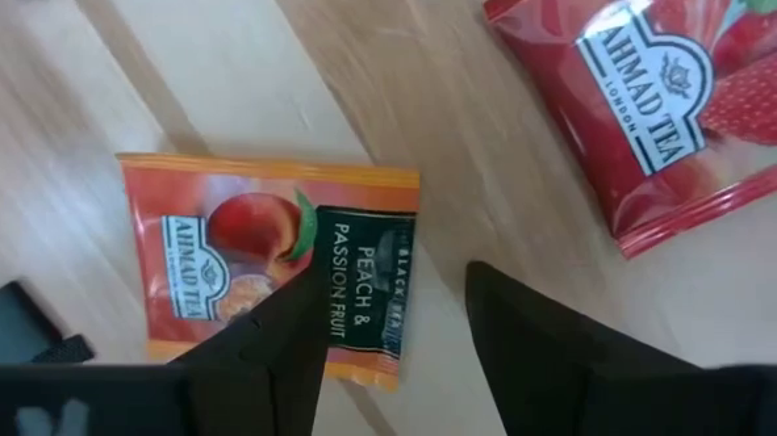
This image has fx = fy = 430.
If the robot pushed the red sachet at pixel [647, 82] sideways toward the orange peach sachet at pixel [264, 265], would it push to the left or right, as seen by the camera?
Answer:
left
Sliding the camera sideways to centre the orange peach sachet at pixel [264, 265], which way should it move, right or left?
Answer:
left
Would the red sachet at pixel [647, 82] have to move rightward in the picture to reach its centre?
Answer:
no
